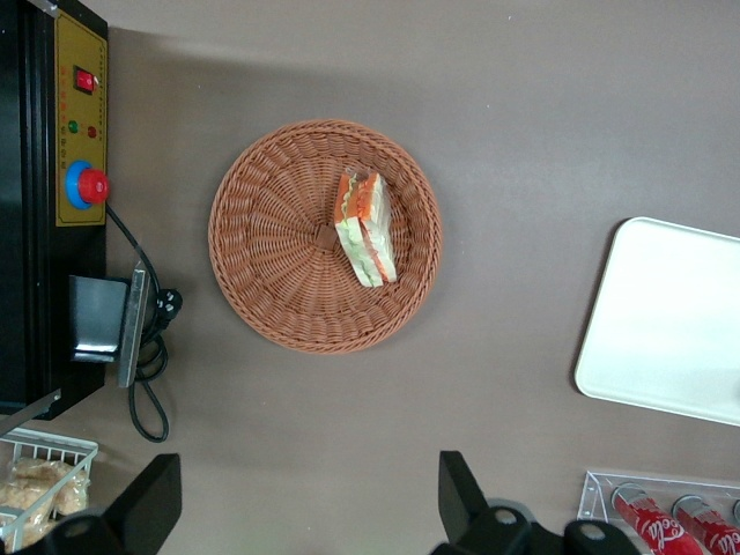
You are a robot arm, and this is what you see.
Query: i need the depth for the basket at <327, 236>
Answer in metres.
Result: Approximately 0.597 metres.
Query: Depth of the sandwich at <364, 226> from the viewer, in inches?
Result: 19.2 inches or so.
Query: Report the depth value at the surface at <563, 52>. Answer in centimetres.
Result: 58.2 centimetres from the camera.
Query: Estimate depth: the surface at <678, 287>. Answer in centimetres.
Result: That's 62.7 centimetres.
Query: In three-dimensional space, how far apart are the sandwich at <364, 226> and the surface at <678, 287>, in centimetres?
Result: I get 46.5 centimetres.
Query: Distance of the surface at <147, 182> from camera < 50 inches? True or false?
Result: true
